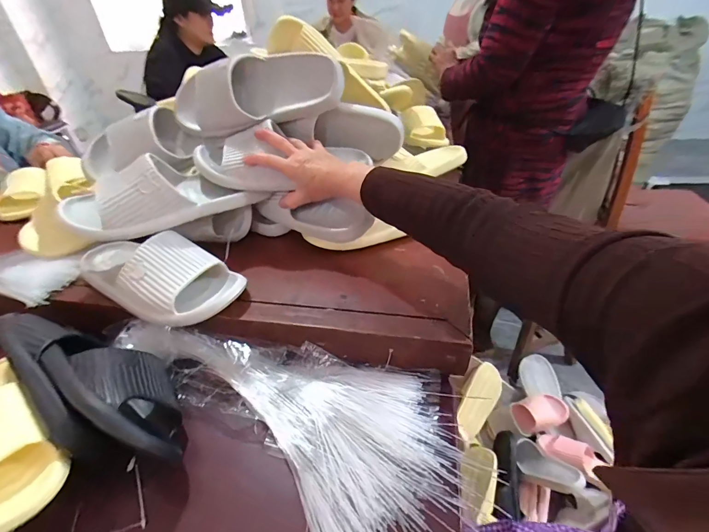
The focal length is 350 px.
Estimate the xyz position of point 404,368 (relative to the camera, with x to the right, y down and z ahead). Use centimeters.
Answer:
(6.5, 13.2, 45.0)

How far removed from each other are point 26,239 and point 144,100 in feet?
2.02

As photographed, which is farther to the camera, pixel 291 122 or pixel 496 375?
pixel 496 375

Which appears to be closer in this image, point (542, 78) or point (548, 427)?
point (542, 78)

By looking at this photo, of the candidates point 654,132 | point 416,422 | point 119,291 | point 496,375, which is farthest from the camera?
point 654,132

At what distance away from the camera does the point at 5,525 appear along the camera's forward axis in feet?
1.00

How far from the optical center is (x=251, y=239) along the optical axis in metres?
0.63

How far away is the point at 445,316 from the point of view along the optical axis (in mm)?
446

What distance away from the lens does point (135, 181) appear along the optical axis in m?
0.47

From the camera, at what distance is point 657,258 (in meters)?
0.20

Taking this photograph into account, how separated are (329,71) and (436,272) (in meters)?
0.35

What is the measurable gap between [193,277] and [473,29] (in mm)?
1560

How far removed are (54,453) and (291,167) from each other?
42.5cm

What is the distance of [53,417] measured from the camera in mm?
364

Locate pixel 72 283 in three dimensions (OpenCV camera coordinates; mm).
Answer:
(-428, 27, 533)

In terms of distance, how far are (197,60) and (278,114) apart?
1.28 m

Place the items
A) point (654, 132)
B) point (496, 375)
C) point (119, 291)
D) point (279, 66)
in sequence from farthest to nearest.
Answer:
point (654, 132), point (496, 375), point (279, 66), point (119, 291)

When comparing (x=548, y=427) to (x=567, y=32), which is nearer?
(x=567, y=32)

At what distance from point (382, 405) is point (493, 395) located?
0.91 m

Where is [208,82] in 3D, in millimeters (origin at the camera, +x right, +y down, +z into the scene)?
(-234, -294, 561)

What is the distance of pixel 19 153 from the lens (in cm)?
92.2

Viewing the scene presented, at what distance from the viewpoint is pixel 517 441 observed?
39.72 inches

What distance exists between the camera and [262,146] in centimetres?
53.8
